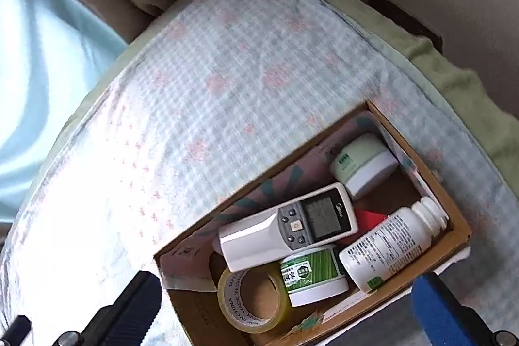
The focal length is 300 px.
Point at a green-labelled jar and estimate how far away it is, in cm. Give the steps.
Pixel: (313, 276)
Endpoints: (305, 254), (322, 300)
Size in pixels = sqrt((322 - 305)**2 + (300 - 254)**2) = 49 px
Real size ~ 5.2 cm
Distance from the camera = focal length * real size / size in pixels = 300 * 5.2 / 49 = 31.8 cm
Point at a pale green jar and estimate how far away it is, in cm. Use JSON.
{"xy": [364, 162], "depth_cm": 29.9}
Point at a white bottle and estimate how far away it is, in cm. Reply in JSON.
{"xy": [391, 243], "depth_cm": 25.5}
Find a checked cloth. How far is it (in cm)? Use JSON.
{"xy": [235, 73], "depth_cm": 46.5}
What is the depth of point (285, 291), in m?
0.335
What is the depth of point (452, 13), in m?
0.426
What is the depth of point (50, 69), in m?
0.692
